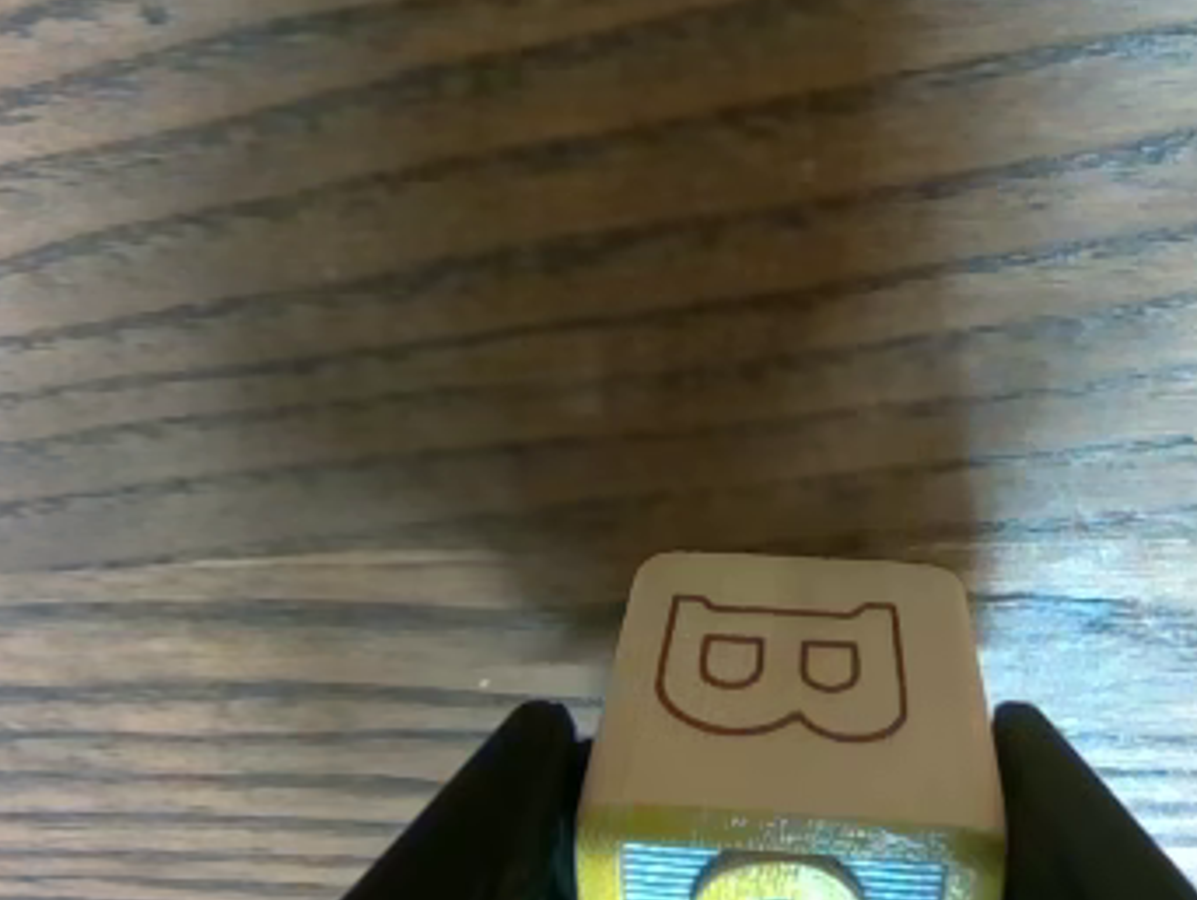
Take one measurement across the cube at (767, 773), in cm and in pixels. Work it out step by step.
Real size ~ 2.7 cm
Edge pixels: (589, 773), (995, 773)
Size in the image = 995 - 589 = 406 px
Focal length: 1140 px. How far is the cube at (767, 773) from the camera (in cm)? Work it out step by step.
Depth = focal length * real size / size in the image = 1140 * 2.7 / 406 = 7.6 cm
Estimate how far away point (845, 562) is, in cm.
9.7
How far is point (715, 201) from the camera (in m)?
0.090
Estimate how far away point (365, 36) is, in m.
0.086
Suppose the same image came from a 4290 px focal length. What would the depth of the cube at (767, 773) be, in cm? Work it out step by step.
Depth = focal length * real size / size in the image = 4290 * 2.7 / 406 = 28.5 cm
